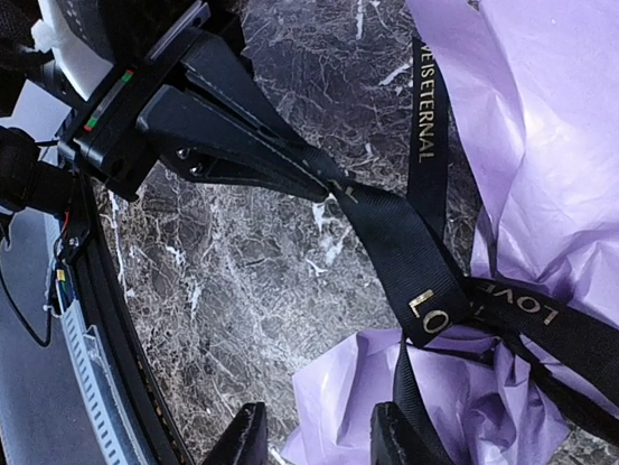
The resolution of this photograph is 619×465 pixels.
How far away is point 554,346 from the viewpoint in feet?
0.411

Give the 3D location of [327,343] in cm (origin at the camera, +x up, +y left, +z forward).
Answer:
(-6.9, -1.1, 23.2)

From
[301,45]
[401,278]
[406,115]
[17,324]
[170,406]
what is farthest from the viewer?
[17,324]

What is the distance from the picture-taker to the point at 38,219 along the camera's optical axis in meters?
0.513

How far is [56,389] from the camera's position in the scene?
14.94 inches

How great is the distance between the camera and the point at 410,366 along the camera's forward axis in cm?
15.0

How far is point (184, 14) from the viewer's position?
143 millimetres

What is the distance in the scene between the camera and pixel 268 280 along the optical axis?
0.872ft

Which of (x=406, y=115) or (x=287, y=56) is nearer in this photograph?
(x=406, y=115)

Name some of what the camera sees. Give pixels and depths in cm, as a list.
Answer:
- black ribbon [401, 252]: 13.7 cm

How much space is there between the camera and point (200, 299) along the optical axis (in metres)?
0.293

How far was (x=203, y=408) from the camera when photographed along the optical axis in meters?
0.267

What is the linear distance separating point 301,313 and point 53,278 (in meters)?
0.387

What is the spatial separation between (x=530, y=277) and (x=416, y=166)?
0.112 m

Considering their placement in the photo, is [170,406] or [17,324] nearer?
[170,406]

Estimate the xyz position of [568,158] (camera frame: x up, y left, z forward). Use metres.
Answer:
(0.024, -0.085, 0.105)

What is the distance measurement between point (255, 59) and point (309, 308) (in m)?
0.236

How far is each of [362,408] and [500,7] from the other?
17.5 cm
